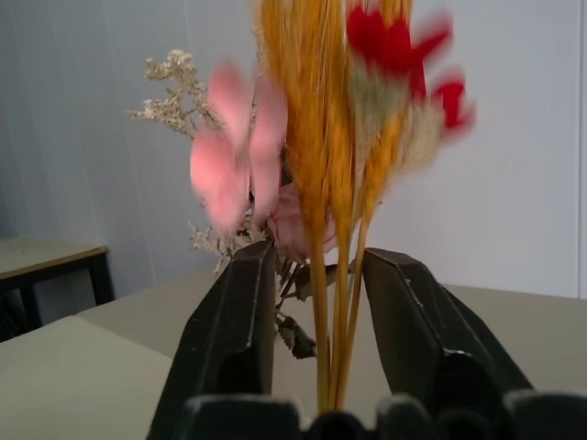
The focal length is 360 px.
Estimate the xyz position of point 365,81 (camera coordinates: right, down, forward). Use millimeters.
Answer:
(20, -36, 94)

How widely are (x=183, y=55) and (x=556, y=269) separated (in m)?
0.632

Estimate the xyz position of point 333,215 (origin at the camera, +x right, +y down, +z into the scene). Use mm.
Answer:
(12, -1, 103)

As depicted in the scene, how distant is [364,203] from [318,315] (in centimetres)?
3.6

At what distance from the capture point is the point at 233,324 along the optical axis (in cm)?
6.3

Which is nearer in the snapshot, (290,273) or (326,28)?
(326,28)

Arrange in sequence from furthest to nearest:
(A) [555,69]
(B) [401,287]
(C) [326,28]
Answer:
(A) [555,69] → (C) [326,28] → (B) [401,287]

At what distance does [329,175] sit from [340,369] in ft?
0.183

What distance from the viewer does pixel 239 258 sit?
82 mm

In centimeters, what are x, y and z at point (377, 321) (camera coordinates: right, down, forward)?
(2.1, 2.4, 8.7)

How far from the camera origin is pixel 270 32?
10.0cm

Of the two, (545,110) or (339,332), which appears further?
(545,110)

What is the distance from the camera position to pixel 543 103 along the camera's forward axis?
1.688ft

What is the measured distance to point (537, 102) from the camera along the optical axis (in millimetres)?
517

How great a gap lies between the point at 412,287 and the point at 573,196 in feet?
1.969

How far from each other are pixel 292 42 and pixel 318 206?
0.045 meters

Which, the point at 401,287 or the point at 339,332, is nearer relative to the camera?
the point at 401,287

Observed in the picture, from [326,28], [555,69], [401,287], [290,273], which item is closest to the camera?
[401,287]

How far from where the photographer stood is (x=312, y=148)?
4.01 inches

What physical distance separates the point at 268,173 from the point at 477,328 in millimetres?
70

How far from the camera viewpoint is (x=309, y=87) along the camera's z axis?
0.099 meters

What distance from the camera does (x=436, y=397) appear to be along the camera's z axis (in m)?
0.065

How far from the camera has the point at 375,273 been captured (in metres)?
0.090
